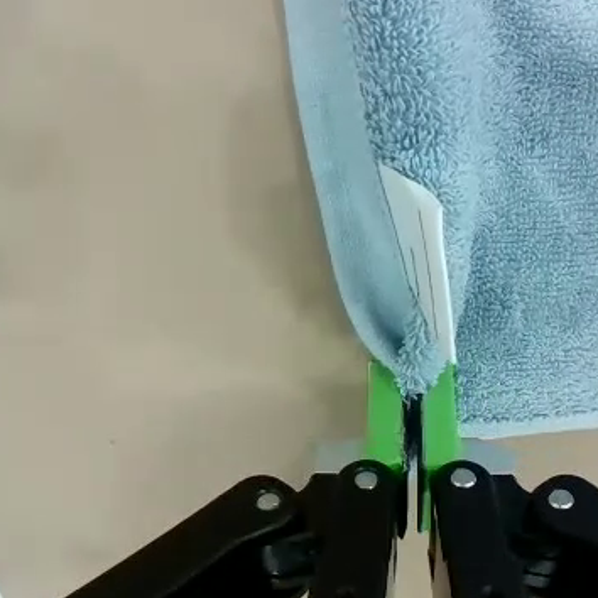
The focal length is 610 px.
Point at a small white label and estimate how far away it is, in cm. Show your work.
Position in the image: (414, 208)
Endpoints: (408, 180), (454, 360)
Size in the image = √((454 − 408)² + (360 − 180)²) = 186 px
Physical size ≈ 4.0 cm
Depth = focal length × physical size / size in the image = 610 × 4.0 / 186 = 13.1 cm
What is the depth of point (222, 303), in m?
0.146
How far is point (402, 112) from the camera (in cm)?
12.4
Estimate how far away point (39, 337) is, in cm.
14.7
